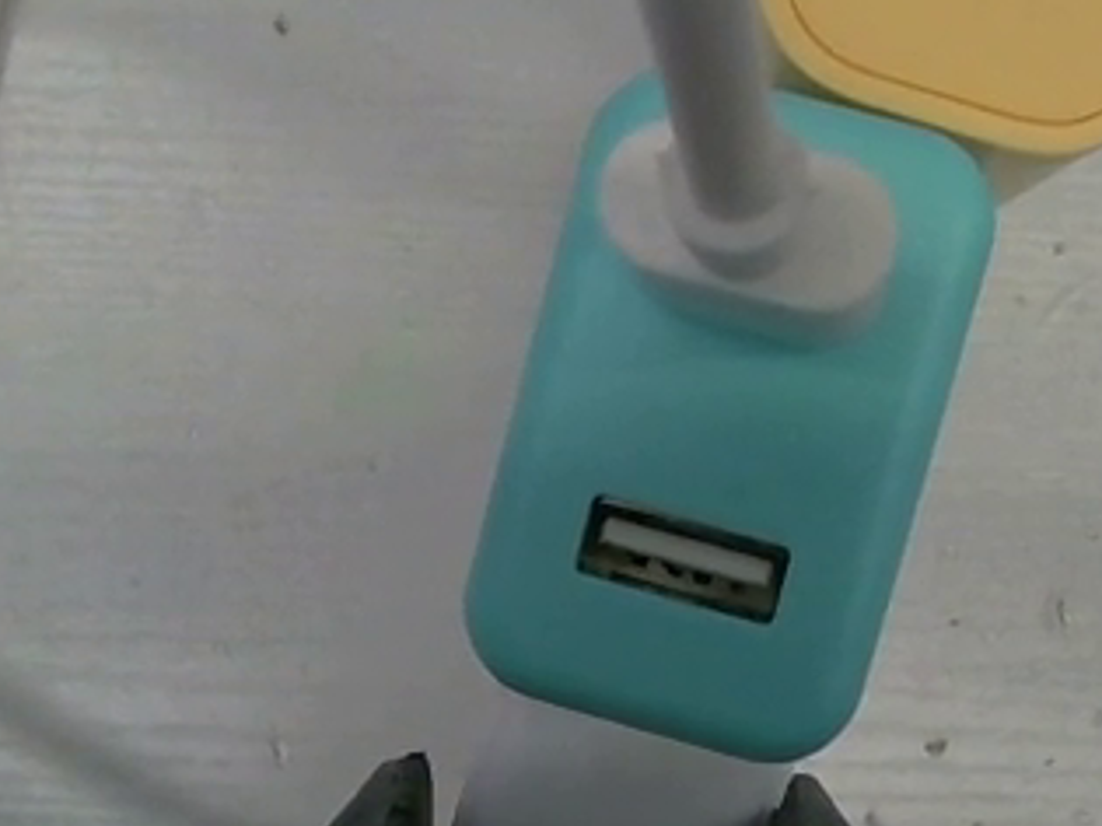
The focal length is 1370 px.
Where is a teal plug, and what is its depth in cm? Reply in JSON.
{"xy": [708, 484], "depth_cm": 10.8}
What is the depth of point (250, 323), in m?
0.197
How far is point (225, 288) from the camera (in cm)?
19.6
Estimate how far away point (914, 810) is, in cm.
22.2
